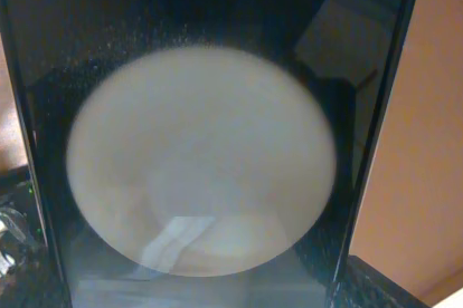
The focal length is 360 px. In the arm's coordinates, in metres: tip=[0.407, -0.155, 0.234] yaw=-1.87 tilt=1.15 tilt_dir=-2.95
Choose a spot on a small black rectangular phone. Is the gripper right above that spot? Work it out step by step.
Small black rectangular phone: at (202, 54)
Going straight down, the gripper lands at: (201, 272)
Error right in the image ≈ 0.033 m
Error up in the image ≈ 0.035 m
Image right, in the arm's axes = (cos(yaw), sin(yaw)) = (cos(-1.87), sin(-1.87)) = (-0.295, -0.956)
Image up, in the arm's axes = (-sin(yaw), cos(yaw)) = (0.956, -0.295)
Move = error right · image right + error up · image up = 0.033 · (-0.295, -0.956) + 0.035 · (0.956, -0.295) = (0.024, -0.042) m
Goal = tip + move = (0.407, -0.155) + (0.024, -0.042) = (0.431, -0.197) m
Length of the move = √(0.024² + (-0.042)²) = 0.048 m
Lined up (within 0.02 m)? 0.048 ≥ 0.02, so no
